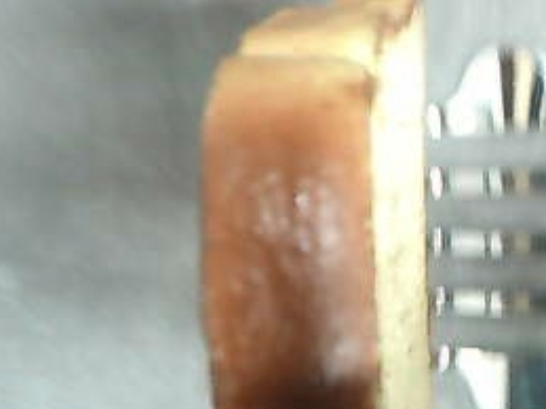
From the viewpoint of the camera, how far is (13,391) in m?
0.392

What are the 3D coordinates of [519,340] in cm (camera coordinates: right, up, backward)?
(7.8, -4.3, -30.0)

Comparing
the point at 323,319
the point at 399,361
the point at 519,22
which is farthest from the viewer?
the point at 519,22

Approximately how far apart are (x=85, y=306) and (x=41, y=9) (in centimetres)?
11.2

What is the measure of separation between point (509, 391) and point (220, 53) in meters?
0.148

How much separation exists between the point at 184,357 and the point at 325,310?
271 mm

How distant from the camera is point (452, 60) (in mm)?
296

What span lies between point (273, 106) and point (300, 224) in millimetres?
12

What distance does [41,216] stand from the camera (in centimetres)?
37.1

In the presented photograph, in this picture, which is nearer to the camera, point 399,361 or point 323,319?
point 323,319

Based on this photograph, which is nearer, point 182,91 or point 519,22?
point 519,22

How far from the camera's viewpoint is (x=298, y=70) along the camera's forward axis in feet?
0.314

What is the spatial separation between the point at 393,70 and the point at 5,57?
25.4 cm

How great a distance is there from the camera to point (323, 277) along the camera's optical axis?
9.1 centimetres

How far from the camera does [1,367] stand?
39.3cm

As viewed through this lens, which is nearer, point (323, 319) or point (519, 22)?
point (323, 319)

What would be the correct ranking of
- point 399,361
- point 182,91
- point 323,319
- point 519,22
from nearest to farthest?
1. point 323,319
2. point 399,361
3. point 519,22
4. point 182,91

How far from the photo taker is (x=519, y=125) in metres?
0.290

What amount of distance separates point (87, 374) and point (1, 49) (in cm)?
12.8

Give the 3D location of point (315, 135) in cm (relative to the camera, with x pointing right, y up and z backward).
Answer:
(0.4, 0.6, -9.0)

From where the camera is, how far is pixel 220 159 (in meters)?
0.093

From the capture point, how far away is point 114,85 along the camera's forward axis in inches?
13.70

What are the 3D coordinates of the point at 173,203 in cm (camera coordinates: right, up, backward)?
(-3.6, 0.0, -34.7)
